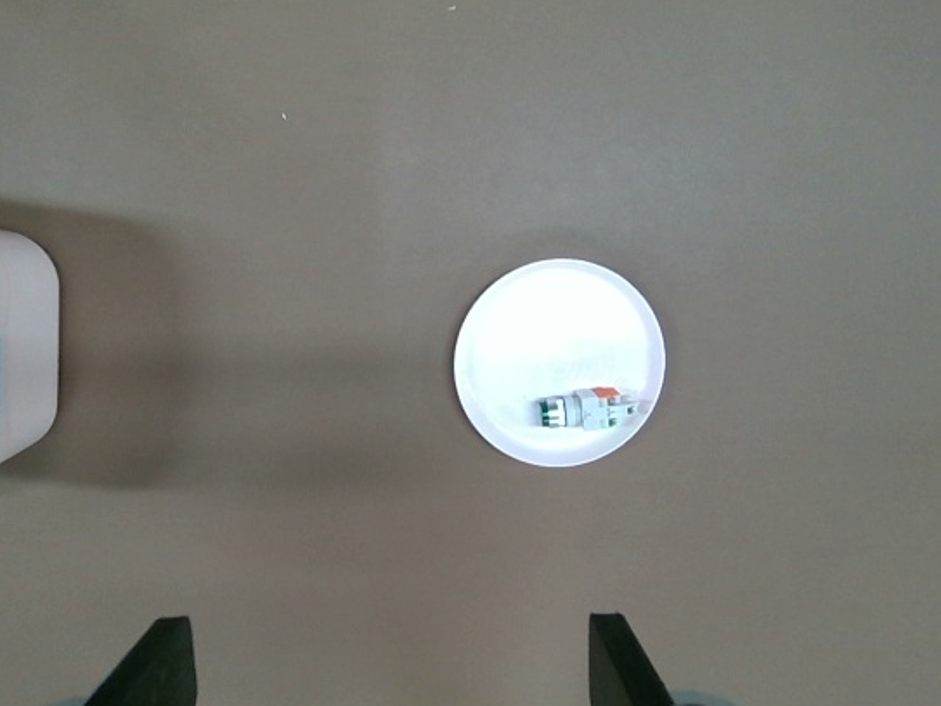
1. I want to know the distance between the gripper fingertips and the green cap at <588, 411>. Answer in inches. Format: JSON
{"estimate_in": 17.2}
